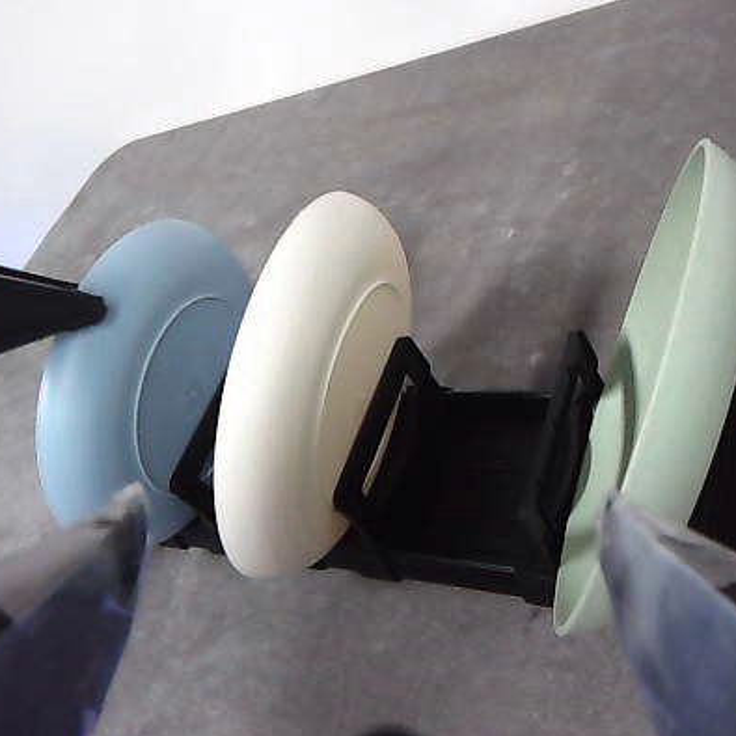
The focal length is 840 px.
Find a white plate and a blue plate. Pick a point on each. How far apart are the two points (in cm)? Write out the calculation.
White plate: at (330, 304), depth ≈ 36.4 cm
Blue plate: at (131, 382), depth ≈ 46.5 cm
Offset in the image plane ≈ 12.2 cm
Depth offset = 46.5 − 36.4 = 10.1 cm
Distance = √(offset in the image plane² + depth offset²) = √(12.2² + 10.1²) = 15.8 cm
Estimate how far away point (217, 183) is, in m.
0.89
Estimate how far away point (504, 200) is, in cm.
61.9
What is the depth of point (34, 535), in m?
0.66
